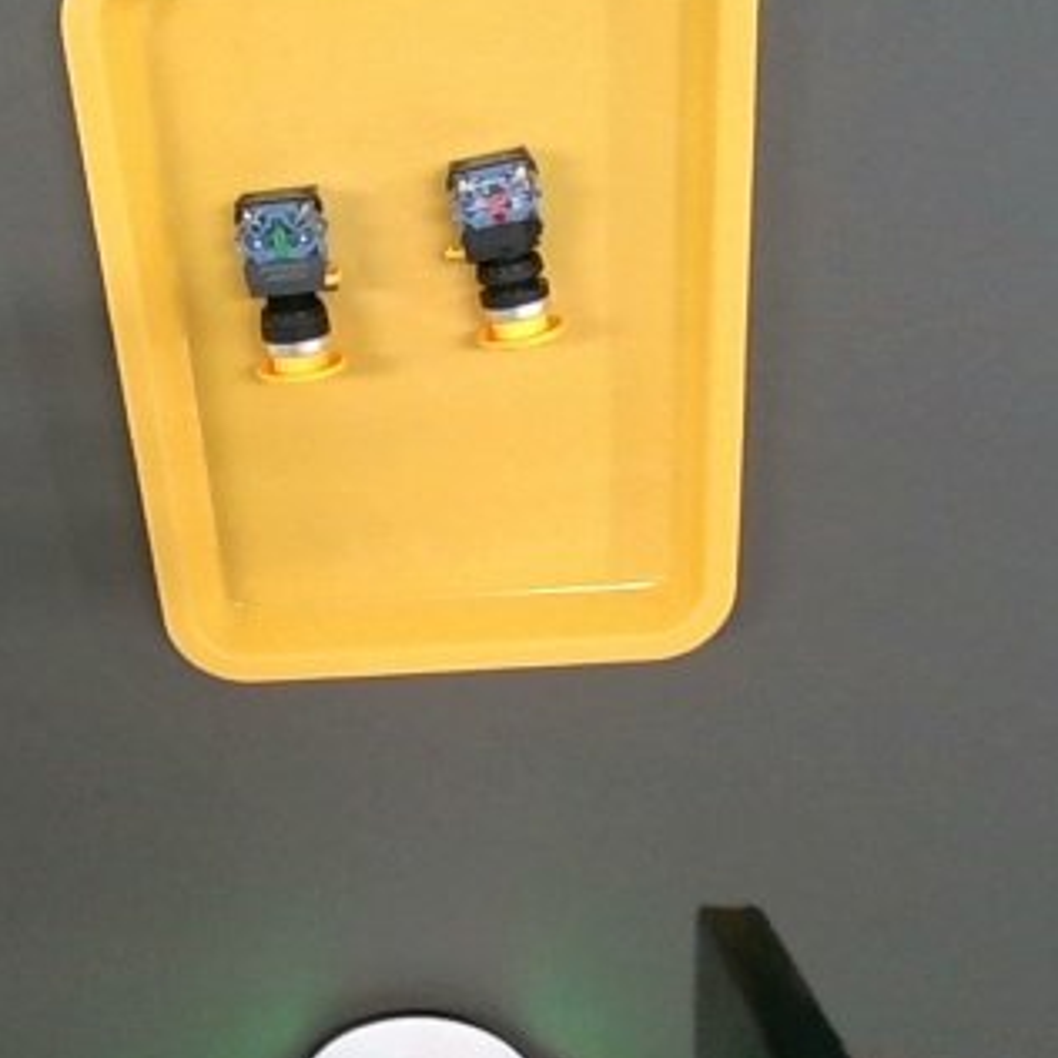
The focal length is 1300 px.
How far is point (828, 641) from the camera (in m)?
0.63
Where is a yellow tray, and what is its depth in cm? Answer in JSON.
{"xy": [446, 507], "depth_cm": 60.9}
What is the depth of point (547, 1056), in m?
0.76
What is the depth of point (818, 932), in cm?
71.2
